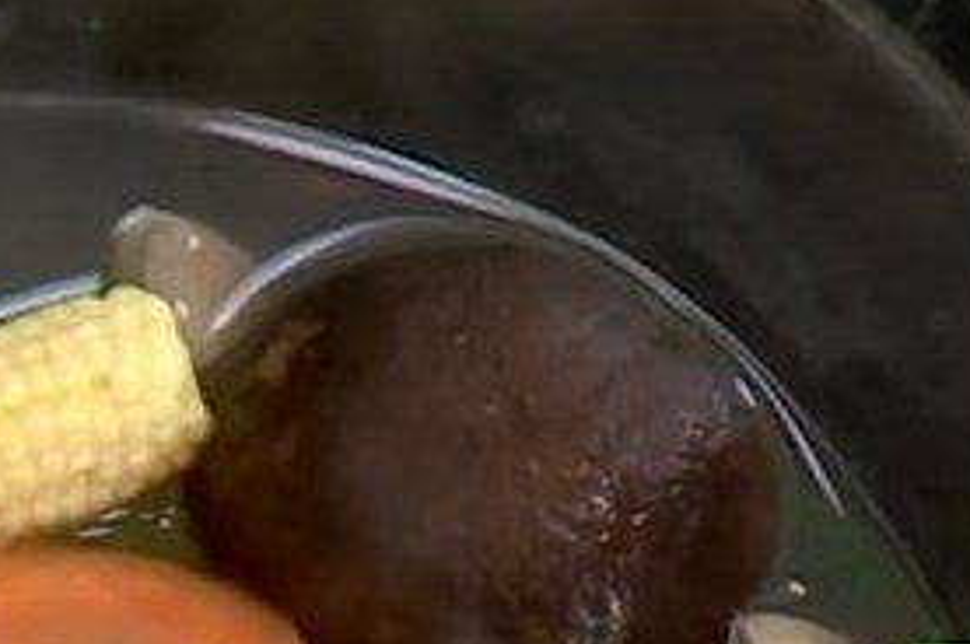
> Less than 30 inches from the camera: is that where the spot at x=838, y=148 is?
Yes.
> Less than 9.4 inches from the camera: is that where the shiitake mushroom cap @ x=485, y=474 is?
No.
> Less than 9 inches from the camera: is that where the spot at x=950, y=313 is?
No.
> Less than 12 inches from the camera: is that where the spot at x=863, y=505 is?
No.
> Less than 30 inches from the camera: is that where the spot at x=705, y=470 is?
Yes.
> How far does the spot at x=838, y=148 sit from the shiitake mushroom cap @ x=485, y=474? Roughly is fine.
Approximately 5 centimetres.
